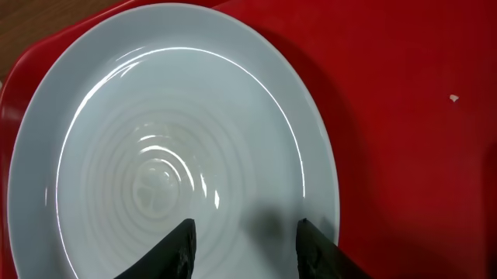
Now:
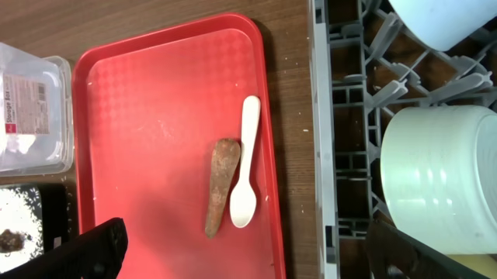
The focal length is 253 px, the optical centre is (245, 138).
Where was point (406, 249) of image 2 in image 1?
on the gripper
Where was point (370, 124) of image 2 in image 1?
out of view
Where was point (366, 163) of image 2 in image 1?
out of view
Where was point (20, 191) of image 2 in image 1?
out of view
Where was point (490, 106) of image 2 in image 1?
out of view
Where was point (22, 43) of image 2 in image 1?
out of view
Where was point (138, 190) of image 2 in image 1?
out of view
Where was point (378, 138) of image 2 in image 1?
out of view
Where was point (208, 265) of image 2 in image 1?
out of view
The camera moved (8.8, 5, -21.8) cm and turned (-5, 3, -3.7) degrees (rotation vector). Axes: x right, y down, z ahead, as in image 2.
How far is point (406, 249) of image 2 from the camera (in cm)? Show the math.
Match in image 1: it moves with the camera, so can't triangulate
Depth by eye ~ 7.2 cm
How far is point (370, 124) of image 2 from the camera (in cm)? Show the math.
Match in image 1: out of view, so can't triangulate
Depth by eye ~ 26.8 cm
